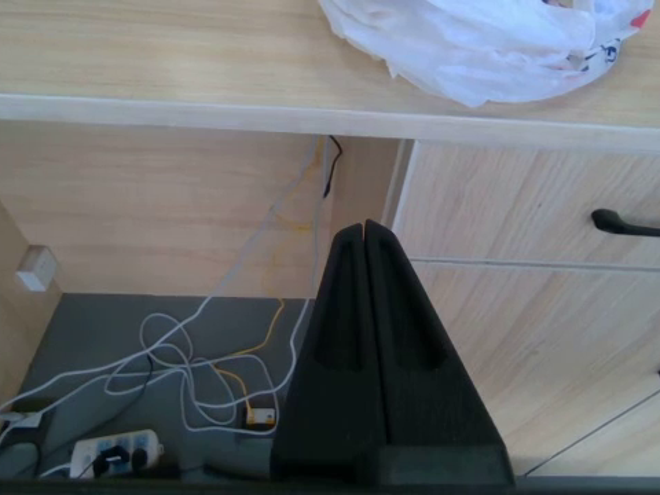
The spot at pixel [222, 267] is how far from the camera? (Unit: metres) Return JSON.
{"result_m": 1.188}

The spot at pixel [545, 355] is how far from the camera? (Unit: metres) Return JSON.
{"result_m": 0.550}

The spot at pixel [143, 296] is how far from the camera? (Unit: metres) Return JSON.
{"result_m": 1.274}

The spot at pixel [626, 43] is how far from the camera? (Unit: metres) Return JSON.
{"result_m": 0.366}

